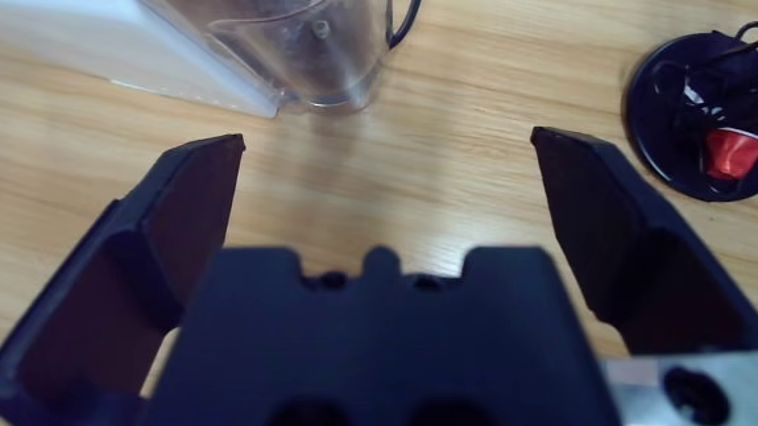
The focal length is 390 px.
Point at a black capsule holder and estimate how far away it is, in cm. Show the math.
Pixel: (712, 118)
Opposite edges: (706, 33), (706, 201)
Size in pixels = 201 - 33 = 168 px
Actual size: about 11.1 cm
Depth = focal length * actual size / size in pixels = 390 * 11.1 / 168 = 25.8 cm
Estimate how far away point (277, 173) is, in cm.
26.9
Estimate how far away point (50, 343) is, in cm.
5.6
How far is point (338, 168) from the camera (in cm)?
26.7
